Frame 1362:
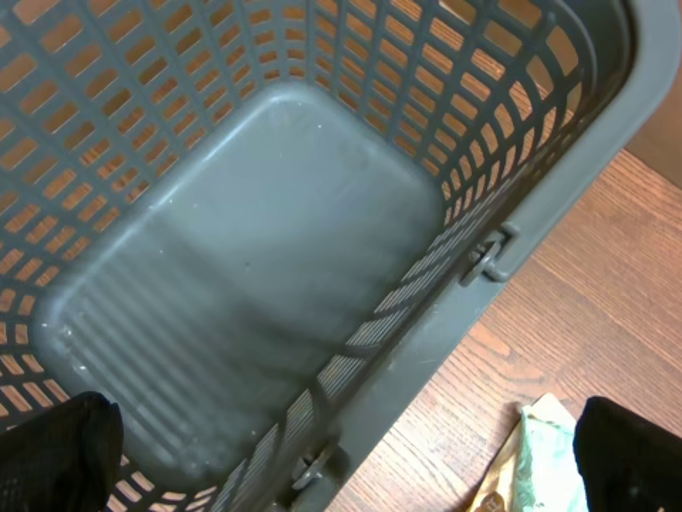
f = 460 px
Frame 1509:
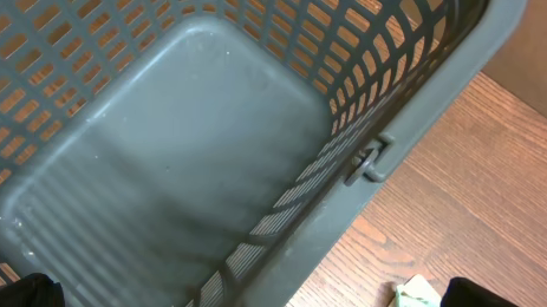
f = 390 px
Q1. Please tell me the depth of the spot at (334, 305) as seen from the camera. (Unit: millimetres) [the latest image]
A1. 426 mm

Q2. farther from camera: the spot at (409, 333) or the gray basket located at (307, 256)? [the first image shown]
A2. the gray basket located at (307, 256)

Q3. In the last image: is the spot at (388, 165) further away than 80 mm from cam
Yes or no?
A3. yes

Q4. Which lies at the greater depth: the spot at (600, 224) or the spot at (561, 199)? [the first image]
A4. the spot at (600, 224)

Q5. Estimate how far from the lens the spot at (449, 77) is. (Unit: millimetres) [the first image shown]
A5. 331 mm

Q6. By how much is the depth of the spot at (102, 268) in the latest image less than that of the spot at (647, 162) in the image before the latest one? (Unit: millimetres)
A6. 111 mm

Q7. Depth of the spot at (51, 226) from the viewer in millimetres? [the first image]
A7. 364 mm

